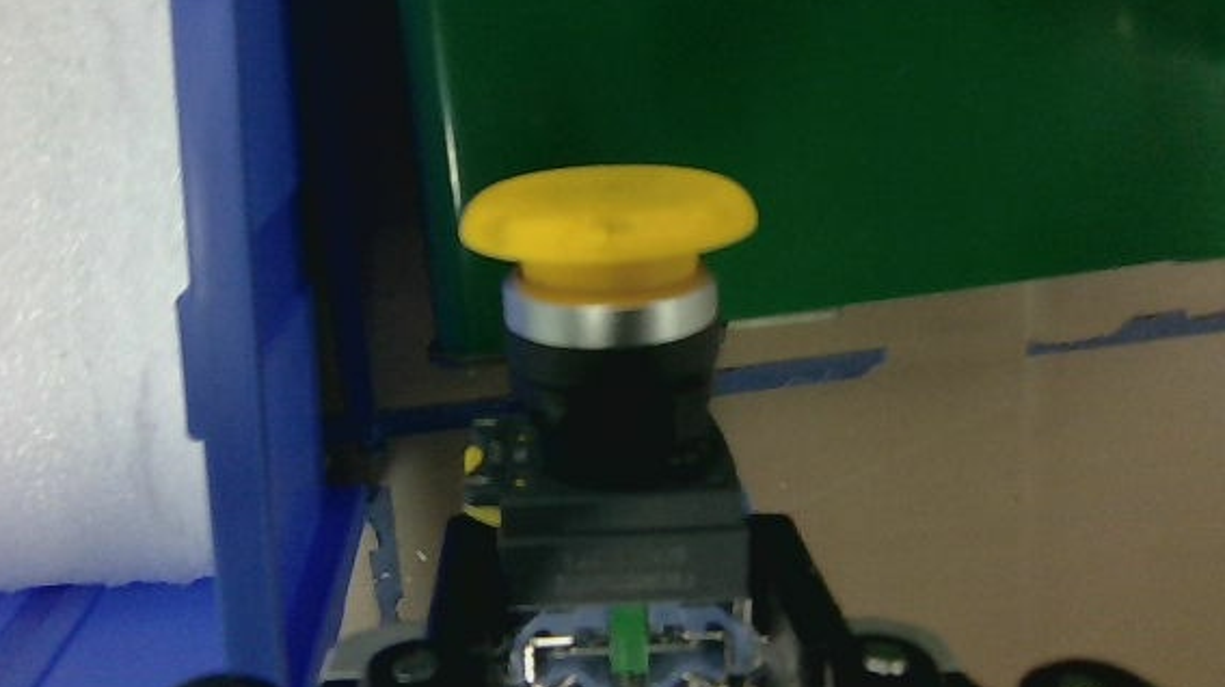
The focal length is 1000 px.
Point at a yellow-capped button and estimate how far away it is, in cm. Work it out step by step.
Position in the image: (593, 232)
Edge pixels: (461, 238), (754, 225)
Size in pixels = sqrt((754 - 461)^2 + (238 - 225)^2) = 293 px
Real size ≈ 4.5 cm
Distance = focal length * real size / size in pixels = 1000 * 4.5 / 293 = 15.4 cm
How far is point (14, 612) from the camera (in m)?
0.29
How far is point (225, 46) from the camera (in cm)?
18.4
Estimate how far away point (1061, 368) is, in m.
0.35
